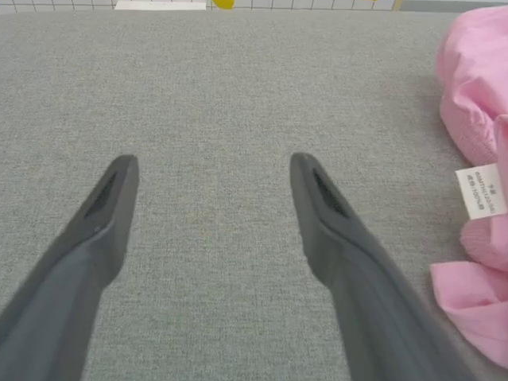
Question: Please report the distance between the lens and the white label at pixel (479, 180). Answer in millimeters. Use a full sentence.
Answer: Measured from the camera, the white label at pixel (479, 180) is 195 mm away.

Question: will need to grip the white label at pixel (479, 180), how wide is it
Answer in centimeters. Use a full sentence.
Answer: The white label at pixel (479, 180) measures 2.0 cm across.

